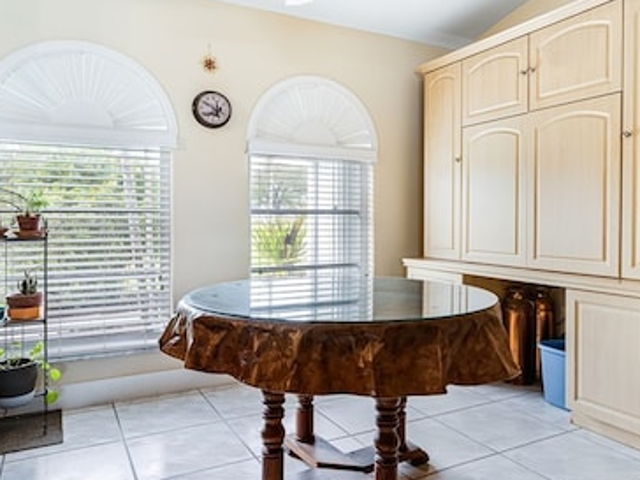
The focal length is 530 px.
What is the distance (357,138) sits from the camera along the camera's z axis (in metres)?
4.08

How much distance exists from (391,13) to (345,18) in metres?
0.34

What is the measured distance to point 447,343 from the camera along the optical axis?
5.28ft

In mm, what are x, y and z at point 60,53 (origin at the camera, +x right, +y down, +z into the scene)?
(-1505, -1086, 3153)

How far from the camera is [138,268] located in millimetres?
3397

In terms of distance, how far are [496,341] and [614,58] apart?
1.92m

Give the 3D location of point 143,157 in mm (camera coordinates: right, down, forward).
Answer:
(-1109, -521, 3385)

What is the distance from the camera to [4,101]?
9.93 ft

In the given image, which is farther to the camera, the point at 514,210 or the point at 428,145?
the point at 428,145

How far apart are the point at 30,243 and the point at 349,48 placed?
101 inches

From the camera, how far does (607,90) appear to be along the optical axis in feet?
9.08

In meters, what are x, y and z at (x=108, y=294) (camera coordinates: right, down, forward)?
(-1.31, 0.34, 3.32)

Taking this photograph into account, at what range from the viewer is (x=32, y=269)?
315 centimetres

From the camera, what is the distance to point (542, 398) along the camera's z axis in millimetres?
3350

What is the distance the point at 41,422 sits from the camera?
3002 mm

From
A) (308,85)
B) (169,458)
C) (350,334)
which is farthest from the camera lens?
(308,85)

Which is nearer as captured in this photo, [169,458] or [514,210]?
[169,458]

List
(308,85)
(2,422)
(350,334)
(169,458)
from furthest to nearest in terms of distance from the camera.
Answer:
1. (308,85)
2. (2,422)
3. (169,458)
4. (350,334)

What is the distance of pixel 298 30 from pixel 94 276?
2.18 m

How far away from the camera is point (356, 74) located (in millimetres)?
4044

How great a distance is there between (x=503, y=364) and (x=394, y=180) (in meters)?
2.76

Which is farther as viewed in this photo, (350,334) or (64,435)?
(64,435)

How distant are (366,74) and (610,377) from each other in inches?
107
